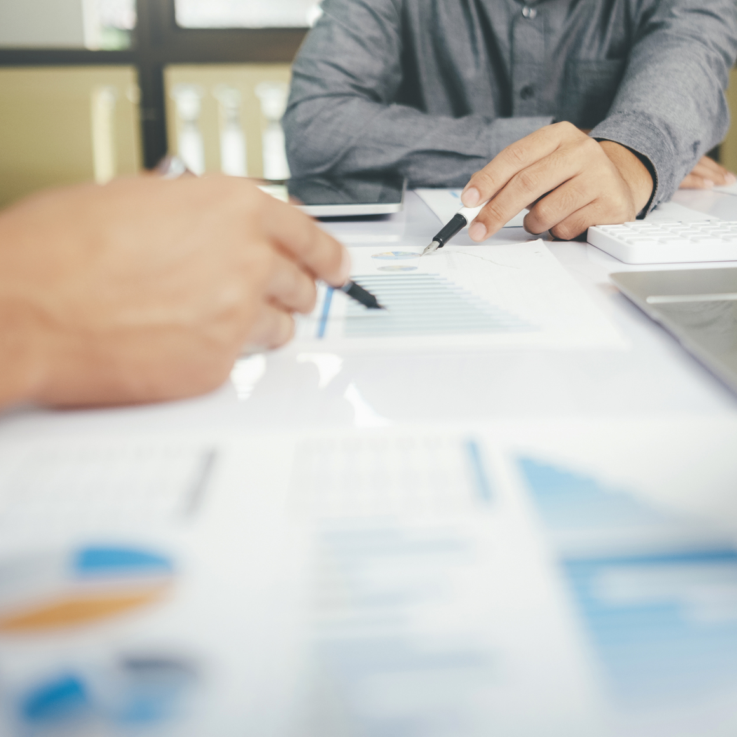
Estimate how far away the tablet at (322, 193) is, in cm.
101.4
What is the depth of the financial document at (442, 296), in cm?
66.9
